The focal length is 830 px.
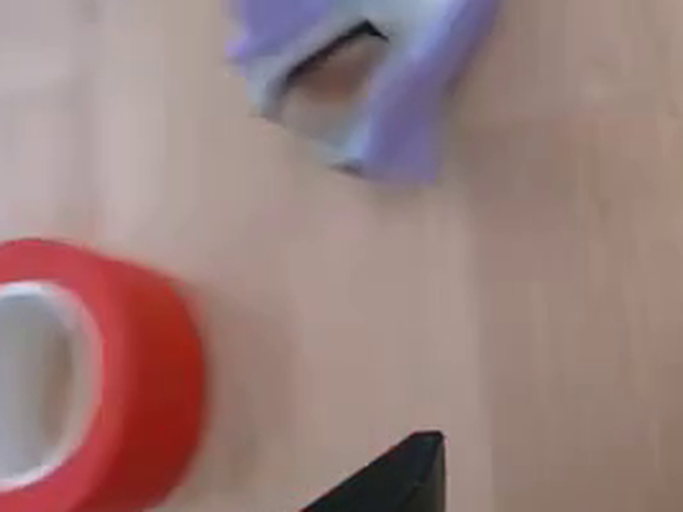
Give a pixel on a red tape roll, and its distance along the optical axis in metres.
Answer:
[57,385], 0.185 metres

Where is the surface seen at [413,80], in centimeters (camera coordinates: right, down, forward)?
(1.4, -3.4, 16.6)

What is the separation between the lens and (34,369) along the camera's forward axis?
188mm

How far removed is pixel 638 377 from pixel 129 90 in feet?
0.470

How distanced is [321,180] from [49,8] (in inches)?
3.89

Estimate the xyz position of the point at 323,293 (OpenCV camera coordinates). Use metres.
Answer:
(-0.003, 0.008, 0.182)

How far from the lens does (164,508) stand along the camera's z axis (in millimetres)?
191

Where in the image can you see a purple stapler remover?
[364, 49]

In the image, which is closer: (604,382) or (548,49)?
(604,382)

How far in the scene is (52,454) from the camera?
7.08 inches

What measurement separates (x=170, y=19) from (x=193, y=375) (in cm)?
8.9

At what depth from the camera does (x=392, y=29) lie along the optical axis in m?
0.171

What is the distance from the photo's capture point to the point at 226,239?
19.8cm

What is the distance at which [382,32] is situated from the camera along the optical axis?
0.175 meters

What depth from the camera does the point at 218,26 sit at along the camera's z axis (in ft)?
0.698

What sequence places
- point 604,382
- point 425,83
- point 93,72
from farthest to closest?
point 93,72 → point 425,83 → point 604,382

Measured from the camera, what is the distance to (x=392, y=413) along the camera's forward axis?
0.168 m

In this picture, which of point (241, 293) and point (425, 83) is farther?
point (241, 293)

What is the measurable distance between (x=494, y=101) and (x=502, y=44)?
12 millimetres
